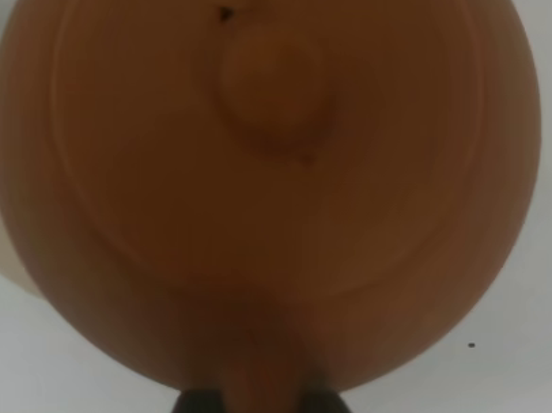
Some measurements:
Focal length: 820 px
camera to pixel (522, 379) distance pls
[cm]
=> About 29.3 cm.
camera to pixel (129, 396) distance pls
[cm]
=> About 30.0 cm.
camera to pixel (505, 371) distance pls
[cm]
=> About 29.1 cm.
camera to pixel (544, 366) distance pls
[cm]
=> About 28.7 cm.
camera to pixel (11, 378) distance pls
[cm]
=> About 30.1 cm.
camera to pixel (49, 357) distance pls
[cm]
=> About 29.2 cm.
